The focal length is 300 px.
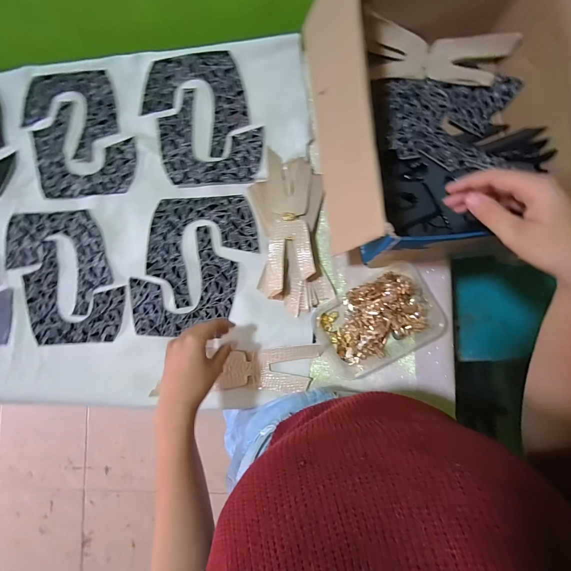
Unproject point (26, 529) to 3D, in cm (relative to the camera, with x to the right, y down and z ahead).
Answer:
(-107.8, 101.4, 126.3)

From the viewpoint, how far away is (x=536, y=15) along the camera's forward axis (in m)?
0.404

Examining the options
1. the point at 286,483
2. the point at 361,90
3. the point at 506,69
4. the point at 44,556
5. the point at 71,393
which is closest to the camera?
the point at 286,483

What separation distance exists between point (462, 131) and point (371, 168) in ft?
0.843

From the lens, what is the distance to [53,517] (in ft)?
3.979

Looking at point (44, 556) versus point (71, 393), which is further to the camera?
point (44, 556)

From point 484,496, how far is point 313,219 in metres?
0.399

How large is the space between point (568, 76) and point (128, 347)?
735 mm

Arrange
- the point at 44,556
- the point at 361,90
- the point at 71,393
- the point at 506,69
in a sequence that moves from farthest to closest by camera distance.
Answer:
the point at 44,556, the point at 71,393, the point at 506,69, the point at 361,90

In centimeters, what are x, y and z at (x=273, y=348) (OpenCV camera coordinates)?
(-2.0, 10.3, 49.7)

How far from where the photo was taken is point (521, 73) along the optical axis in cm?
44.0

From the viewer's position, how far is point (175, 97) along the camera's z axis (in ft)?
1.745

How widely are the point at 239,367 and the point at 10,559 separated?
5.452 feet

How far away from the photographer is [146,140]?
1.730ft

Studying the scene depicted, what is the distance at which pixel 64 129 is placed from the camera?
53.7cm

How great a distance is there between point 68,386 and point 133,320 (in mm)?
164

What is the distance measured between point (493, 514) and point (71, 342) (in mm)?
611

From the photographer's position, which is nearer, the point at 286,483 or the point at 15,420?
the point at 286,483

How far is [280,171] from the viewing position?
49.8cm

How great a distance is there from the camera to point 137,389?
524 mm

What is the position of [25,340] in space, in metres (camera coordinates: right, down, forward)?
(-0.463, 0.097, 0.540)

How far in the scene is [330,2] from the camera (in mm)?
363

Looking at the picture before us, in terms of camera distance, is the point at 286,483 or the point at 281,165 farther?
the point at 281,165
